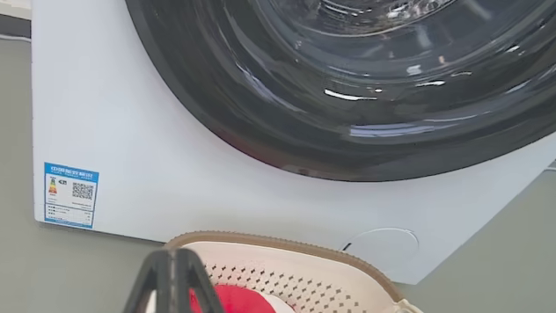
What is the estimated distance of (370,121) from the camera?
18.56 inches

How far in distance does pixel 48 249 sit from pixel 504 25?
22.56 inches

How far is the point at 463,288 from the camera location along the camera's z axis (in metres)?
0.79

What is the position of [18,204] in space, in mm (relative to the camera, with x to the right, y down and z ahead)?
(-378, 67, 567)

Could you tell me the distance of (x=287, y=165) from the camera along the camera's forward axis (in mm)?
485

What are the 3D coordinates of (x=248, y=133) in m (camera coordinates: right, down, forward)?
(-0.031, -0.024, 0.454)

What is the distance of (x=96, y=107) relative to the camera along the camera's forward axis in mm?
441

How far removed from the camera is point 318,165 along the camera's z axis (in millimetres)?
490

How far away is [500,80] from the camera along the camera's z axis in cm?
46.4

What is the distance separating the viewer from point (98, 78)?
42.0 centimetres

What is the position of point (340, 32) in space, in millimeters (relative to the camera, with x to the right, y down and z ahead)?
(57, -119, 456)

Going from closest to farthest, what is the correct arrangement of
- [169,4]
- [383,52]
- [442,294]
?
1. [169,4]
2. [383,52]
3. [442,294]

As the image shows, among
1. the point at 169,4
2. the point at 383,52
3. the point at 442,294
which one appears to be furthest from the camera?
the point at 442,294

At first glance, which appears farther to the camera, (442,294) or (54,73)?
(442,294)

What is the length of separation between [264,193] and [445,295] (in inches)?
15.64

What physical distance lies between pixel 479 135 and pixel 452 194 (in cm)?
12.6

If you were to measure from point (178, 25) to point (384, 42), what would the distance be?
8.29 inches

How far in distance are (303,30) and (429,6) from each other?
12.4cm

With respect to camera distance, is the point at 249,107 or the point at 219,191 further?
the point at 219,191

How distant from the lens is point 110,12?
379mm

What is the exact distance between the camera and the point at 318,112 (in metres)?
0.46

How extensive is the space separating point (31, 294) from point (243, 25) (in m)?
0.40

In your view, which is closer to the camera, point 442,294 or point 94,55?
point 94,55
